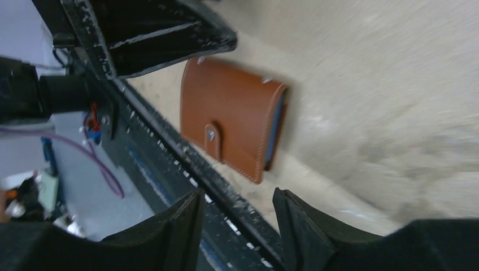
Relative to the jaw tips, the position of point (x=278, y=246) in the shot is lower.
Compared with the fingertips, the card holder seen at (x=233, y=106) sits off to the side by 6 millimetres to the left.
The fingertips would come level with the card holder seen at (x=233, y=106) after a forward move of 63 millimetres.
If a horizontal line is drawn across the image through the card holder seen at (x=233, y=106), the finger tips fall below it.
